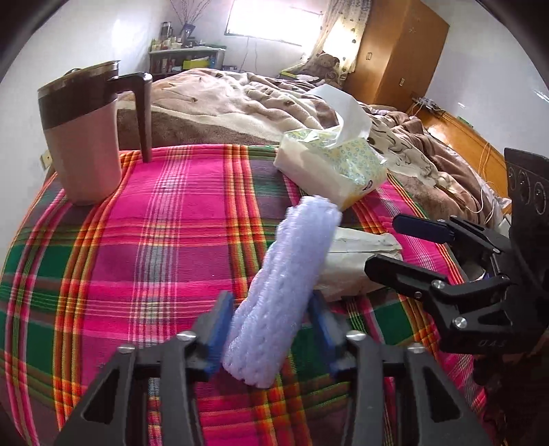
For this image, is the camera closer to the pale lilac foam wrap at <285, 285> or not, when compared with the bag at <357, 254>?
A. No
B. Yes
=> B
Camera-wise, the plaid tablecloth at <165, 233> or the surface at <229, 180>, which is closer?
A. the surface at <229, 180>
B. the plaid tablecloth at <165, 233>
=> B
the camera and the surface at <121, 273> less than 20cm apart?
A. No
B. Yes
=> B
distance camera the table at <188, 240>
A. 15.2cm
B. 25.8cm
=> A
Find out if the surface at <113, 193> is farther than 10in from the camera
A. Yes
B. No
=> B
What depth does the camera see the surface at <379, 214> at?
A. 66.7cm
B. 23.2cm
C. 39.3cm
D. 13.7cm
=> B
